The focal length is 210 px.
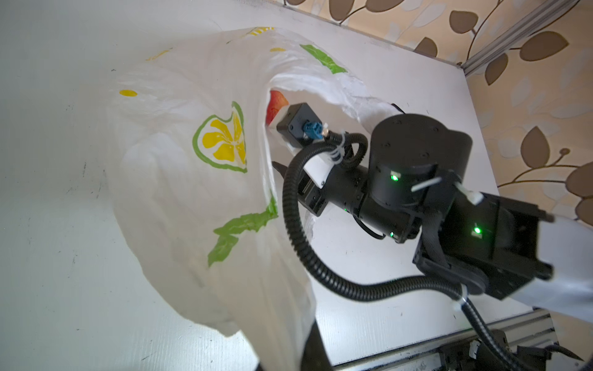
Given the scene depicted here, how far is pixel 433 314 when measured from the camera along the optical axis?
1.384 ft

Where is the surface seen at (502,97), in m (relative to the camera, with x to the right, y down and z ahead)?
(0.662, -0.264, 0.660)

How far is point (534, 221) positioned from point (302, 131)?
0.649ft

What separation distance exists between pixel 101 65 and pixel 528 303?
0.591 meters

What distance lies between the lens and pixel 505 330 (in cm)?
47.3

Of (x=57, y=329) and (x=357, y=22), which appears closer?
(x=57, y=329)

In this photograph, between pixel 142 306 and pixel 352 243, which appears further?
pixel 352 243

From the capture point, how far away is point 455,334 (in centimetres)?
42.7

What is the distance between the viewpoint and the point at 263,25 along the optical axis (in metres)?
0.464

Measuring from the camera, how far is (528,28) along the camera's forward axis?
23.41 inches

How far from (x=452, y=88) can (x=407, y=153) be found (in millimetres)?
712

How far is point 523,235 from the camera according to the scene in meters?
0.161

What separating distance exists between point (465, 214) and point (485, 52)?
819mm

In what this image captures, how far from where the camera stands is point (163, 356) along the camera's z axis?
0.884 ft

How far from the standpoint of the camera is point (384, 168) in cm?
15.1

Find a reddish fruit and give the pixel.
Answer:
(275, 103)

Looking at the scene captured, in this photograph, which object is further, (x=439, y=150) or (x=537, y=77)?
(x=537, y=77)

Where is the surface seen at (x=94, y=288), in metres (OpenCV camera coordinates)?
(-0.259, 0.123, 0.264)
